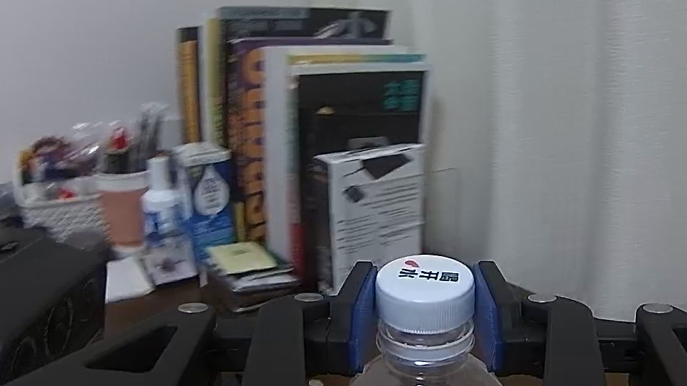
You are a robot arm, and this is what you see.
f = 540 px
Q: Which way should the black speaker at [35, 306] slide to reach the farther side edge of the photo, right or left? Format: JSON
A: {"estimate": "right"}
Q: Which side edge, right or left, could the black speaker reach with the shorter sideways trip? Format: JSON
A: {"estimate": "left"}
